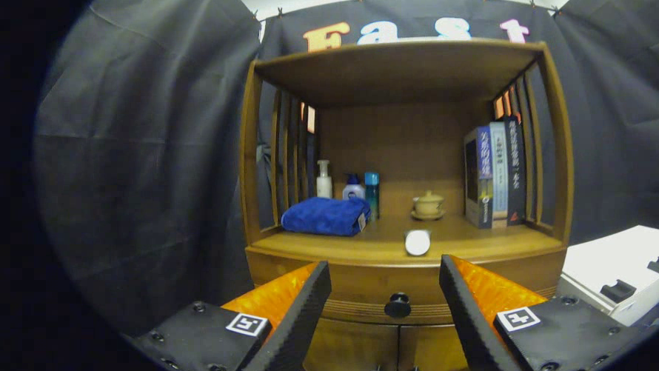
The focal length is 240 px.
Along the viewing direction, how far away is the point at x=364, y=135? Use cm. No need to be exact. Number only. 75
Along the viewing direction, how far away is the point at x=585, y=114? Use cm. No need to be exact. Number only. 59
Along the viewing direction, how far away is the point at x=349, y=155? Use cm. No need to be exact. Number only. 77
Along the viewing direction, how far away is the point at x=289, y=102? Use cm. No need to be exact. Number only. 62
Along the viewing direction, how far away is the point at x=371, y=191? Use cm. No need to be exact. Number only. 69
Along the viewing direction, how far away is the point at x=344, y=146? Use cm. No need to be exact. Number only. 77
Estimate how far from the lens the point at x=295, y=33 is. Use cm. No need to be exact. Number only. 104
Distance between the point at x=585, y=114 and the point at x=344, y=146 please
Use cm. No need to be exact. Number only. 121
